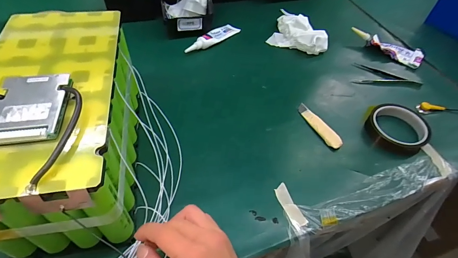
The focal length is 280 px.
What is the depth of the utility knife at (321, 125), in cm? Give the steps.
Opposite edges: (299, 106), (340, 147)
Actual size parallel to the image plane: about 9.6 cm
Apparent size = sqrt((340 - 299)^2 + (147 - 106)^2) = 58 px
Distance = focal length * actual size / apparent size = 280 * 9.6 / 58 = 46.3 cm
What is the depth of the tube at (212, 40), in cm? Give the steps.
Opposite edges: (184, 52), (234, 27)
Actual size parallel to the image plane: about 11.8 cm
Apparent size = sqrt((234 - 184)^2 + (52 - 27)^2) = 56 px
Distance = focal length * actual size / apparent size = 280 * 11.8 / 56 = 59.0 cm
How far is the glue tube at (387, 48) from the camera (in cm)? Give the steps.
Opposite edges: (351, 29), (424, 54)
Actual size parallel to the image plane: about 16.0 cm
Apparent size = sqrt((424 - 351)^2 + (54 - 29)^2) = 77 px
Distance = focal length * actual size / apparent size = 280 * 16.0 / 77 = 58.2 cm
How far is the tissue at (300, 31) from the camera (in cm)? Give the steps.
Opposite edges: (272, 33), (327, 49)
Actual size parallel to the image plane: about 12.0 cm
Apparent size = sqrt((327 - 272)^2 + (49 - 33)^2) = 57 px
Distance = focal length * actual size / apparent size = 280 * 12.0 / 57 = 58.9 cm
